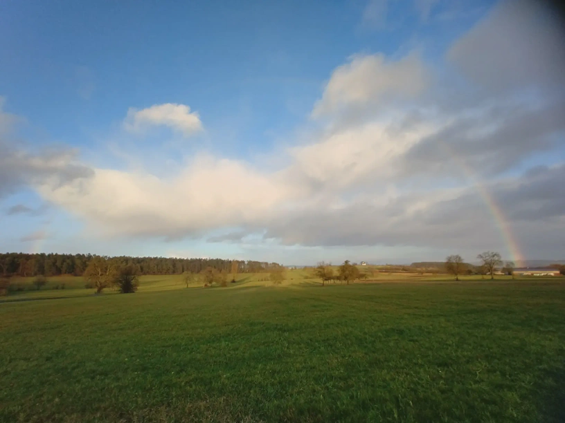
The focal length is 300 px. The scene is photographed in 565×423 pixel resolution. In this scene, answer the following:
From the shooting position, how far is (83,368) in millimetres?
12703

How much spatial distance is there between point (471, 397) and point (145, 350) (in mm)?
14746

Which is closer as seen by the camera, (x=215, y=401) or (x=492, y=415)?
(x=492, y=415)

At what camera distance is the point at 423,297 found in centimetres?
3928

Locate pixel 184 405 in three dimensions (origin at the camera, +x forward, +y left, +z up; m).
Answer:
(8.16, 2.69, -5.33)

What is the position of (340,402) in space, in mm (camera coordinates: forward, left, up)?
(7680, -1495, -4951)

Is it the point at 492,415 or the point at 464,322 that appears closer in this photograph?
the point at 492,415

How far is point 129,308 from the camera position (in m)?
40.7

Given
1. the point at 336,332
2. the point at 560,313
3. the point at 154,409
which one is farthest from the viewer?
the point at 560,313

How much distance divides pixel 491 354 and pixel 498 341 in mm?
2780

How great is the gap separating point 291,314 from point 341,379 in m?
18.9

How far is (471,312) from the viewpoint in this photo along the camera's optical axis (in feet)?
80.0

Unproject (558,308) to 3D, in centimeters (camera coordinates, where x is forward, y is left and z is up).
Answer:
(2477, -2301, -811)

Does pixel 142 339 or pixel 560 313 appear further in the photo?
pixel 560 313

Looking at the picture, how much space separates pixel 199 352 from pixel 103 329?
1387 centimetres

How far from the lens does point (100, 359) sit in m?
14.1

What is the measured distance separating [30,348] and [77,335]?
3656mm

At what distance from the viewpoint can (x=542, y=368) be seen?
974 centimetres

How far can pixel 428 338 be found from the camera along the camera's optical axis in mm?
14953

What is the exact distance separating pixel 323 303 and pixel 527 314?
20232mm

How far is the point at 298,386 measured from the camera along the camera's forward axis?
917 centimetres

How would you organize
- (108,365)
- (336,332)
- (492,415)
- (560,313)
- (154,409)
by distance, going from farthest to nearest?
1. (560,313)
2. (336,332)
3. (108,365)
4. (154,409)
5. (492,415)

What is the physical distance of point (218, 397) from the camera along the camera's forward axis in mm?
8617
